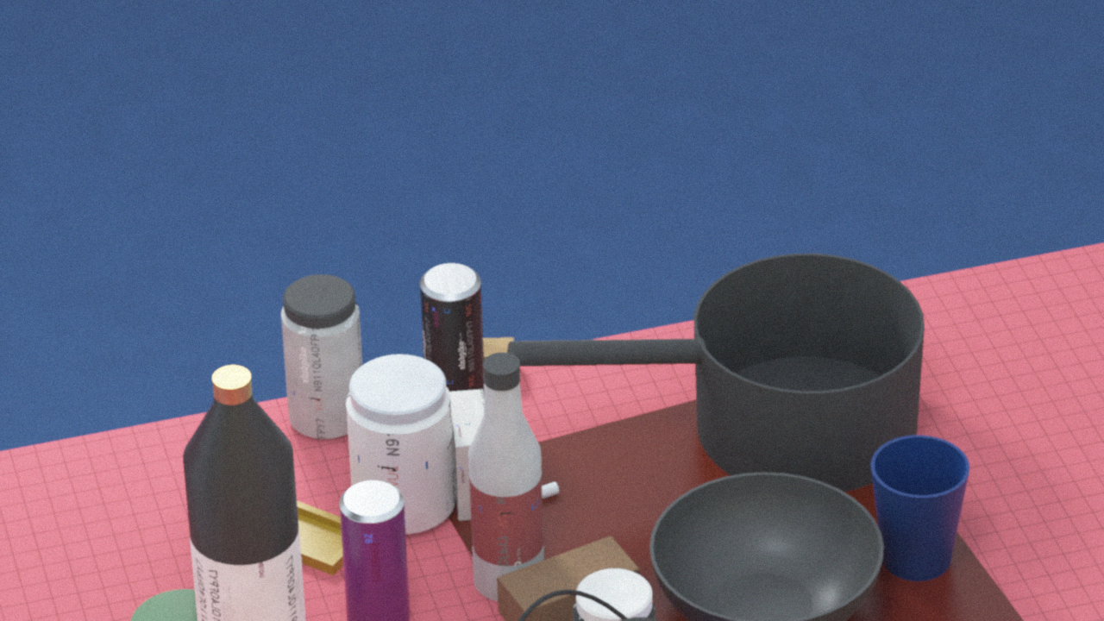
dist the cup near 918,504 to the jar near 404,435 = 1.4 feet
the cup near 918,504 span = 0.4 feet
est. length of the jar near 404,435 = 0.5 feet
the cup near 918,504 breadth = 0.2 feet
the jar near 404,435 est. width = 0.3 feet
